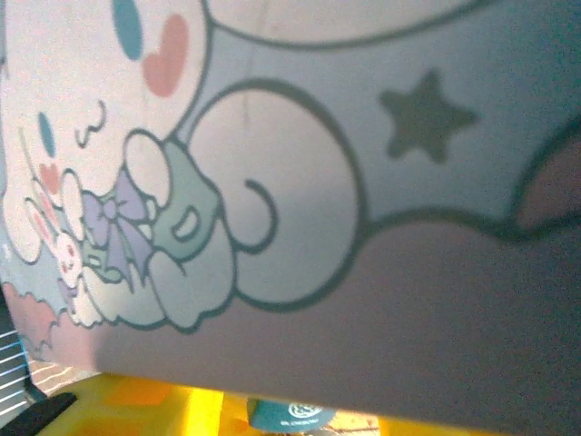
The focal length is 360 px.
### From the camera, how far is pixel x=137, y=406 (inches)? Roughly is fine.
roughly 2in

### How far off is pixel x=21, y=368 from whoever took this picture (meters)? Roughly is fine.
roughly 0.54m

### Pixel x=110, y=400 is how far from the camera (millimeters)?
roughly 61mm

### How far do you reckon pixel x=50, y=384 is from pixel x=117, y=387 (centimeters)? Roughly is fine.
roughly 47cm

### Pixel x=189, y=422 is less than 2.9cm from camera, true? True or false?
false

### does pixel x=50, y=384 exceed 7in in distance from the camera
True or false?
true

